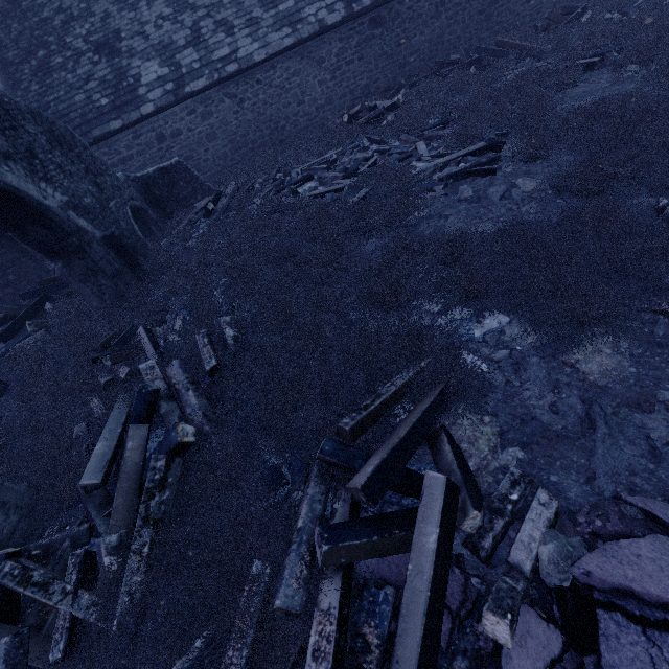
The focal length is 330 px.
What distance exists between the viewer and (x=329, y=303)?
473cm

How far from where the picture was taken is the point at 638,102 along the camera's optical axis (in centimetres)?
588

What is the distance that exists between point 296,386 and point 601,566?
9.05ft

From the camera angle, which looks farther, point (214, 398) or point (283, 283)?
point (283, 283)

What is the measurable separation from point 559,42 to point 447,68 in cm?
335

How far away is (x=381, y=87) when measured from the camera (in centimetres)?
1252

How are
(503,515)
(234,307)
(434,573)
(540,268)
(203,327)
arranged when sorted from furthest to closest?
(234,307), (203,327), (540,268), (503,515), (434,573)

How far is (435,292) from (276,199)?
5961 millimetres

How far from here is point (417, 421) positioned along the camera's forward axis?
2.97 metres

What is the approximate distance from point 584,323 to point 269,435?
3460 millimetres

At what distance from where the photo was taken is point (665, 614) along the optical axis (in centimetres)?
182

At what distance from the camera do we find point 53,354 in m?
6.69

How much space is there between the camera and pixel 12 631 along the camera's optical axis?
2875 mm

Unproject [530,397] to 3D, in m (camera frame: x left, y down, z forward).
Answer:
(-1.82, 0.59, 3.11)

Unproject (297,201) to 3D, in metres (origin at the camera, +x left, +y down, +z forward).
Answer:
(0.89, -3.19, 8.00)

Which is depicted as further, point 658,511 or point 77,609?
point 77,609

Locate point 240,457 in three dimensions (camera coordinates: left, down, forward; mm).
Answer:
(1010, 1326, 3611)

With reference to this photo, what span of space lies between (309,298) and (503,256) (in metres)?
2.60

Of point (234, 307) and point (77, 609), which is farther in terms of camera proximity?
point (234, 307)

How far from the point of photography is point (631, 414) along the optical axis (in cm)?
275

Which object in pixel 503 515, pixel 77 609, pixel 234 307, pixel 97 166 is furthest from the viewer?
pixel 97 166

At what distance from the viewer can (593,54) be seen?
8445 mm

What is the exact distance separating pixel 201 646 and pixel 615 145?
306 inches
